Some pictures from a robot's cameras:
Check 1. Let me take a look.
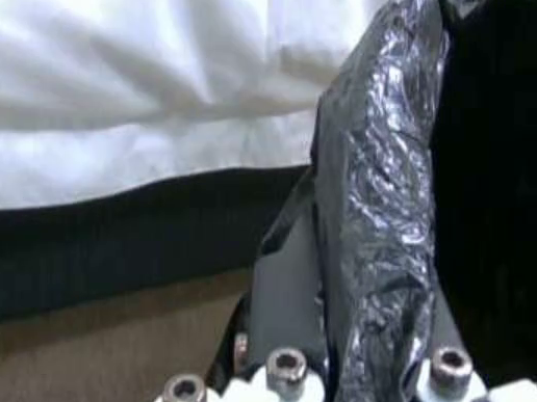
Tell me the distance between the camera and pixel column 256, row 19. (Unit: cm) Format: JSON {"result_cm": 24.1}
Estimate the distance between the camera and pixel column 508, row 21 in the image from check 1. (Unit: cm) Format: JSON {"result_cm": 15.6}
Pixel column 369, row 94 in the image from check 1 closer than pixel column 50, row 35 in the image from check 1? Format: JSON {"result": true}
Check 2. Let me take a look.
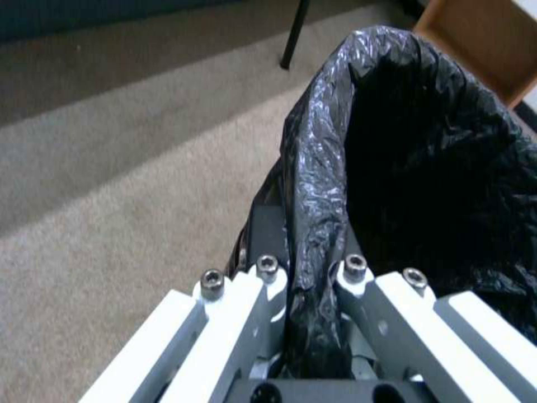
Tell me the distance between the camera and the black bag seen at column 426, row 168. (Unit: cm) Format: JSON {"result_cm": 21.1}
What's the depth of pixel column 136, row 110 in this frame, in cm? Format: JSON {"result_cm": 52.9}
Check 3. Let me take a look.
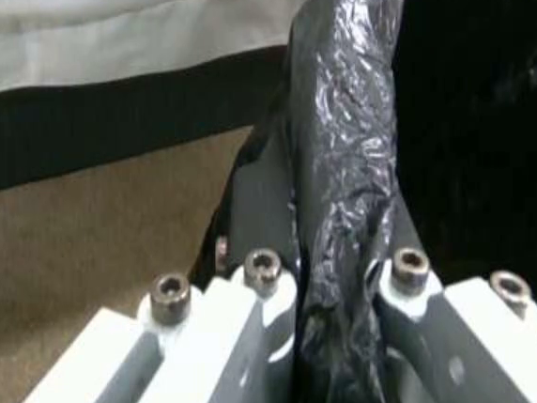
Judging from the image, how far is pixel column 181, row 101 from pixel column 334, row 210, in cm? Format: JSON {"result_cm": 21.1}
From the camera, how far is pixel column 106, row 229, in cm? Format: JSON {"result_cm": 51.6}
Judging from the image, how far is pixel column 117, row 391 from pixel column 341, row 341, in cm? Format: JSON {"result_cm": 4.4}
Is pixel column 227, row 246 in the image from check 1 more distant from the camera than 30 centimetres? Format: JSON {"result": true}
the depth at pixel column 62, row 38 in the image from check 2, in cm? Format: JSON {"result_cm": 54.6}
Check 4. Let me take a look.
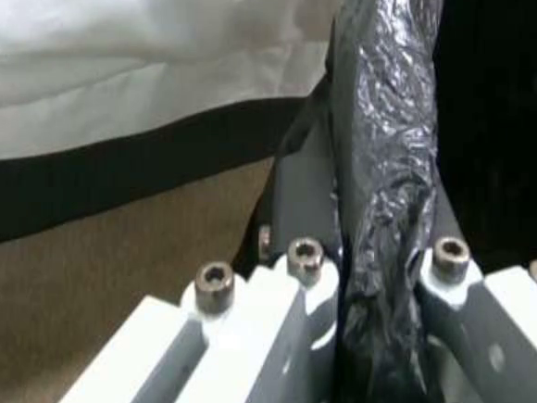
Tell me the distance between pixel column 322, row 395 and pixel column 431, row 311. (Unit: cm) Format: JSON {"result_cm": 2.6}
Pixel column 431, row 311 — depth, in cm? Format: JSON {"result_cm": 9.4}
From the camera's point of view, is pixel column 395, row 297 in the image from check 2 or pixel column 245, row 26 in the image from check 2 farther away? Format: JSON {"result": "pixel column 245, row 26 in the image from check 2"}
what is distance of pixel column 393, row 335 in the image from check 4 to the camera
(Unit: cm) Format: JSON {"result_cm": 9.1}
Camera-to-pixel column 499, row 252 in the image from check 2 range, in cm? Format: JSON {"result_cm": 20.2}
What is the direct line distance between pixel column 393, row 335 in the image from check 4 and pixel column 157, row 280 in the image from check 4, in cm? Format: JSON {"result_cm": 48.4}
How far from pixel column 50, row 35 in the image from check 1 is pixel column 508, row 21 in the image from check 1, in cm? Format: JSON {"result_cm": 16.1}
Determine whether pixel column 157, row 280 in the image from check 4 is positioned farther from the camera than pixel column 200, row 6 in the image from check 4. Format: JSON {"result": true}
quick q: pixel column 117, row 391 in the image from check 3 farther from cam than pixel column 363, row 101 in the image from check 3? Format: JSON {"result": false}
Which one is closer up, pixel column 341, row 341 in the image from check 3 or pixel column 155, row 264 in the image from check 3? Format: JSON {"result": "pixel column 341, row 341 in the image from check 3"}
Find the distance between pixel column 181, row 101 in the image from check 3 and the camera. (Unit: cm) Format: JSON {"result_cm": 29.7}
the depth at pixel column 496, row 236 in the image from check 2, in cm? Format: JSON {"result_cm": 20.3}
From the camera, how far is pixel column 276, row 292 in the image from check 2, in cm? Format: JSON {"result_cm": 9.0}
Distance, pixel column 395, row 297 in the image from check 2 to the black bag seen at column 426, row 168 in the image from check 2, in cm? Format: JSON {"result_cm": 16.4}
